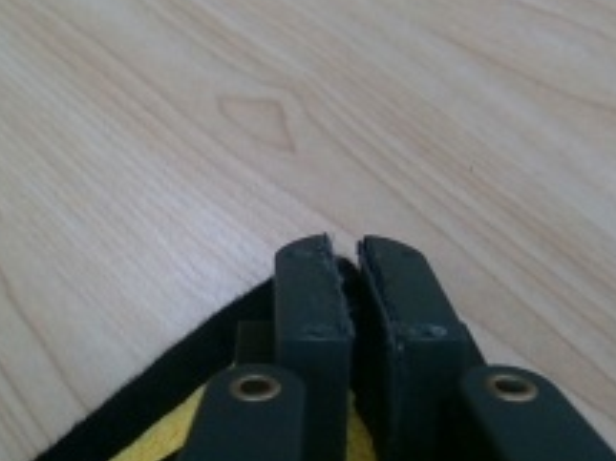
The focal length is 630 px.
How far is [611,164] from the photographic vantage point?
0.450ft

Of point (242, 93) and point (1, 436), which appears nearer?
point (1, 436)

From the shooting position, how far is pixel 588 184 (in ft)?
0.442

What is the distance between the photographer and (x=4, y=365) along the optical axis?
11.3 centimetres

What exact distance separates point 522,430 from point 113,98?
0.379ft

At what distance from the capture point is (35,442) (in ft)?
0.349

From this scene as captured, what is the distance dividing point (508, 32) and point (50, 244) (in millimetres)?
118

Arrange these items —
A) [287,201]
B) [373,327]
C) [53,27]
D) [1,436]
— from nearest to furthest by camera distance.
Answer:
[373,327]
[1,436]
[287,201]
[53,27]

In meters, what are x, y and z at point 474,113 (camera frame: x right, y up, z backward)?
(0.038, 0.027, -0.143)

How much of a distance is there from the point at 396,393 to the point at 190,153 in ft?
0.263

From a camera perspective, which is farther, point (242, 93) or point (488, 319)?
point (242, 93)

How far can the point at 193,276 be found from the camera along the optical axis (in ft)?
0.401

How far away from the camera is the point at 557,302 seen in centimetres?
12.2

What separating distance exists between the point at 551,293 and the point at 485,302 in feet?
0.044

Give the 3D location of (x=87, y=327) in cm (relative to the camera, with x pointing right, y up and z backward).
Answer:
(-4.2, -1.9, -11.7)

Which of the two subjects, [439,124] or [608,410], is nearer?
[608,410]

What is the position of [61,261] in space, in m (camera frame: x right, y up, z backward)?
(-0.049, -0.006, -0.123)

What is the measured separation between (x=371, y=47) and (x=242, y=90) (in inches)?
1.31

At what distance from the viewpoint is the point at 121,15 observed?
0.155 m

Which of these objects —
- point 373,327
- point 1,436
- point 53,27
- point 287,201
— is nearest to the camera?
point 373,327

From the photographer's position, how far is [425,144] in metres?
0.139

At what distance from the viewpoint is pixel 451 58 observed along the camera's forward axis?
0.151 metres

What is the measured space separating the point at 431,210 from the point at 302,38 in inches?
2.16
